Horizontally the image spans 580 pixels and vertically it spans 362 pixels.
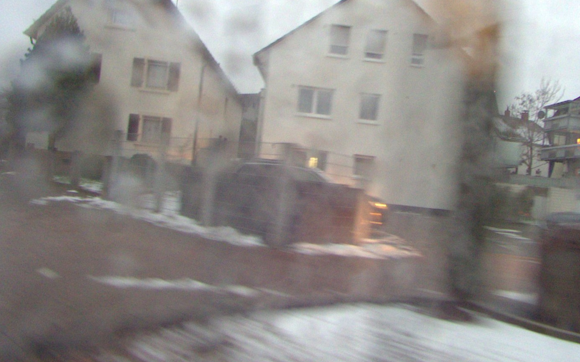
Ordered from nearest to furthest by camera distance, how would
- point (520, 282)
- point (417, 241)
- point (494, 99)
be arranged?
point (417, 241), point (494, 99), point (520, 282)

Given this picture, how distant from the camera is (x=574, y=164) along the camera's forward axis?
37895 mm

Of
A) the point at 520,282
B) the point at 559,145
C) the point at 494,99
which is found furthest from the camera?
the point at 559,145

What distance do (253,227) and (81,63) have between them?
49.2ft

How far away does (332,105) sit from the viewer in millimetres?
19862

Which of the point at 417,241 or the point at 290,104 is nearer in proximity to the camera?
the point at 417,241

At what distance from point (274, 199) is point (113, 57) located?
54.6ft

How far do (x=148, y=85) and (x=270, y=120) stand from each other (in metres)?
6.32

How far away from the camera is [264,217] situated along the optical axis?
763 centimetres

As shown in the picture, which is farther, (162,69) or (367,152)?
(162,69)

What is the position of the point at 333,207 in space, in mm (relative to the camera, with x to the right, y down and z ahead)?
(882, 498, 8157)

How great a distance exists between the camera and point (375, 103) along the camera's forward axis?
1974cm

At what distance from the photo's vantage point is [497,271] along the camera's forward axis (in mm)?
4319

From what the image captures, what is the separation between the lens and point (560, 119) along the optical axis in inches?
1448

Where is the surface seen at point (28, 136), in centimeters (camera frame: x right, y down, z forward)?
(-1239, -205, 2088)

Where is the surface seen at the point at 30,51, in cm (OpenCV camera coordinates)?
(-1059, -511, 1794)

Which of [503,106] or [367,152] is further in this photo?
[367,152]

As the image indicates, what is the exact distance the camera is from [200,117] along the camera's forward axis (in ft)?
69.8

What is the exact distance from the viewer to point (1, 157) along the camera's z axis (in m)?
19.4

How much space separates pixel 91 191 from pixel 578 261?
12.2 m

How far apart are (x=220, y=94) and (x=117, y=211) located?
52.5ft

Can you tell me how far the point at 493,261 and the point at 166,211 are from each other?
7.62 m

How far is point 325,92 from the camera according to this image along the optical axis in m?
19.9
